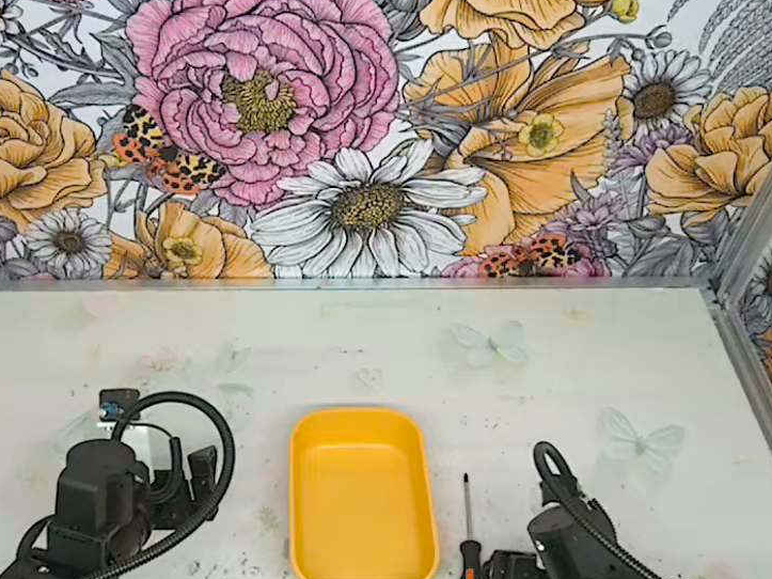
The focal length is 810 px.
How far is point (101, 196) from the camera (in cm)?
115.6
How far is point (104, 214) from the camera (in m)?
1.18
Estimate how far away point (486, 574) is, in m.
0.88
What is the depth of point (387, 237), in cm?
121.9
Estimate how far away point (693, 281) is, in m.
1.28
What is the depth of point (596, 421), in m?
1.08
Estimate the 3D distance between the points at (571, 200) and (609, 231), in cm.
9.6
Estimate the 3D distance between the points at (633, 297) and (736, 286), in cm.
16.5
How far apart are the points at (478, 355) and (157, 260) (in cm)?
50.8
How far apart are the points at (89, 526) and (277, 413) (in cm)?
46.1
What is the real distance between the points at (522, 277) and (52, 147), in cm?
72.6
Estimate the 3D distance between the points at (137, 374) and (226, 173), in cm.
30.6
